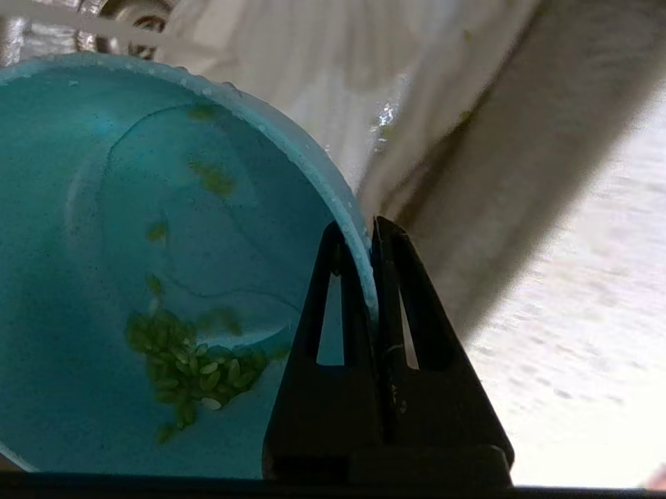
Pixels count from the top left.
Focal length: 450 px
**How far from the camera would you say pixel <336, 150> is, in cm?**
36.3 centimetres.

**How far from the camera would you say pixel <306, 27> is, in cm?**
33.7 centimetres.

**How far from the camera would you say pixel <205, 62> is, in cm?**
35.0 centimetres.

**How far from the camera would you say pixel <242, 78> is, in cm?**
35.2 centimetres.

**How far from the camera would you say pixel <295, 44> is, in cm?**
34.2 centimetres.

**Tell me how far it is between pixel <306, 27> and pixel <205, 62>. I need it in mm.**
84 millimetres.

